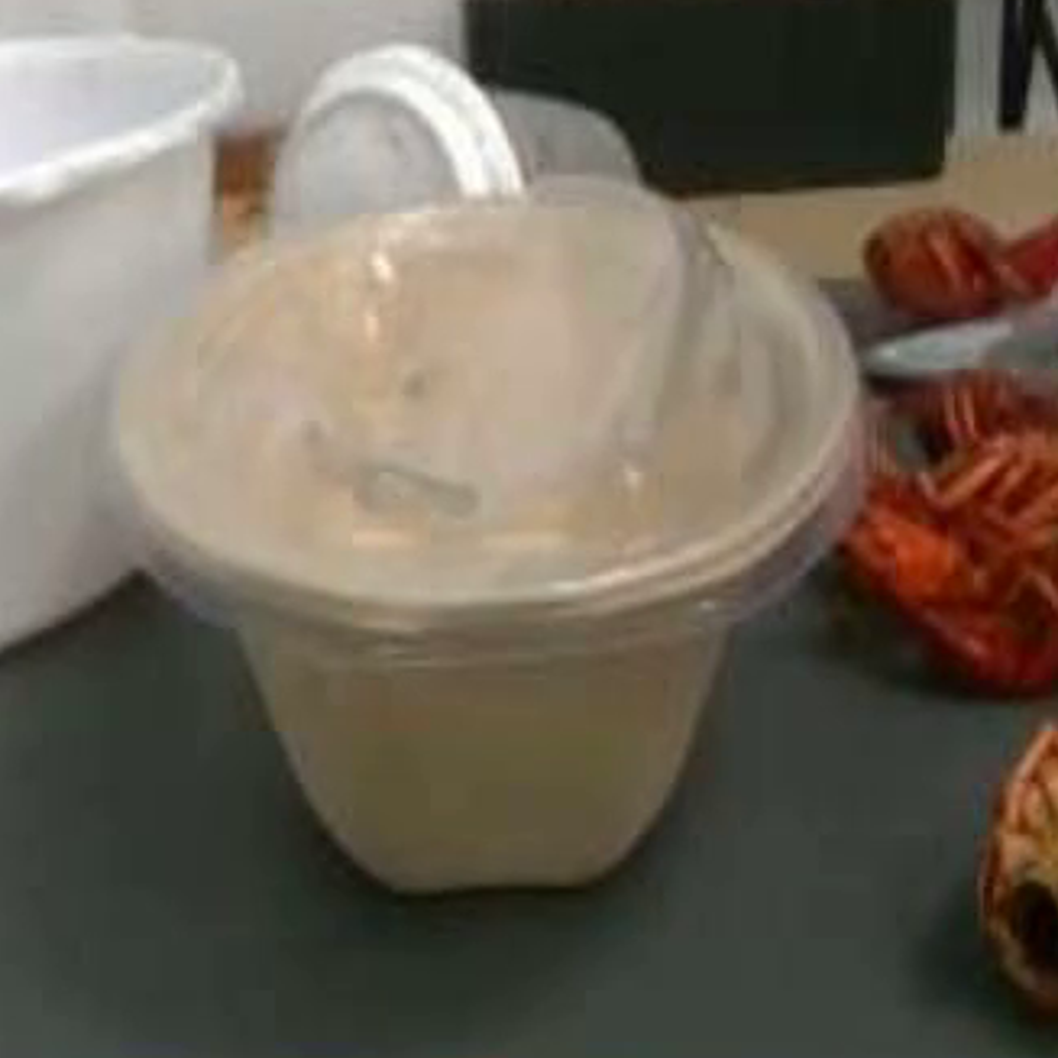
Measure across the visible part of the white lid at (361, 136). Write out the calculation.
Actual span ≈ 6.6 cm
Edges: (280, 151), (496, 112)
Span in the image = √((496 − 280)² + (151 − 112)²) = 219 px
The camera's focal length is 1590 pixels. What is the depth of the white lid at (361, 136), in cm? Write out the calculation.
Depth = focal length × actual span / span in the image = 1590 × 6.6 / 219 = 47.9 cm
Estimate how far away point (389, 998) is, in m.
0.266
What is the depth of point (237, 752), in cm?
33.6
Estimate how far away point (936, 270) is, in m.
0.532
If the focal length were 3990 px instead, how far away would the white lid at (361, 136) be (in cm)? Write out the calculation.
Depth = focal length × actual span / span in the image = 3990 × 6.6 / 219 = 120.2 cm
